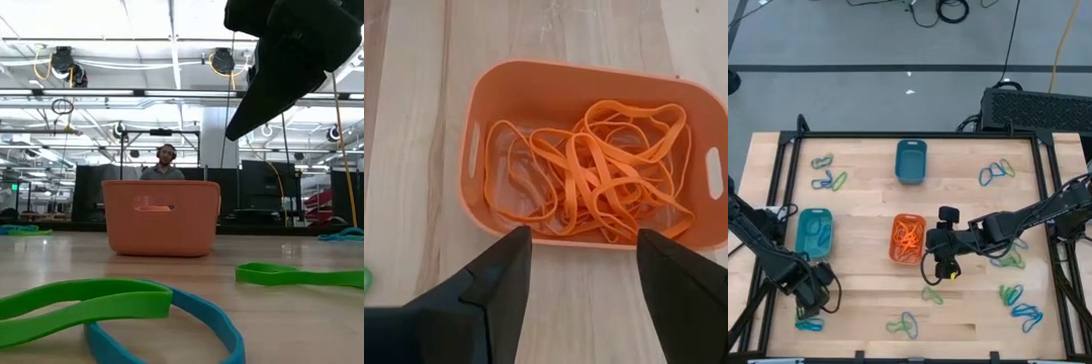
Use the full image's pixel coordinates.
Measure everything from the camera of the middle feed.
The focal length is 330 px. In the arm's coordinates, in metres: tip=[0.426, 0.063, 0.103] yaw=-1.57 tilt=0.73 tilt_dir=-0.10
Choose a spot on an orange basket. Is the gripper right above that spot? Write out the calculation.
Orange basket: at (601, 152)
Spot straight below the gripper: (556, 274)
Gap right in the picture ≈ 0.024 m
Gap up in the picture ≈ 0.069 m
Picture right, in the arm's axes = (cos(yaw), sin(yaw)) = (cos(-1.57), sin(-1.57)) = (0.001, -1.000)
Picture up, in the arm's axes = (-sin(yaw), cos(yaw)) = (1.000, 0.001)
Move = gap right × picture right + gap up × picture up = 0.024 × (0.001, -1.000) + 0.069 × (1.000, 0.001) = (0.069, -0.024) m
Target = tip + move = (0.426, 0.063) + (0.069, -0.024) = (0.495, 0.039) m
Distance to move = √(0.069² + (-0.024)²) = 0.073 m
Lined up (within 0.02 m)? 0.073 ≥ 0.02, so no
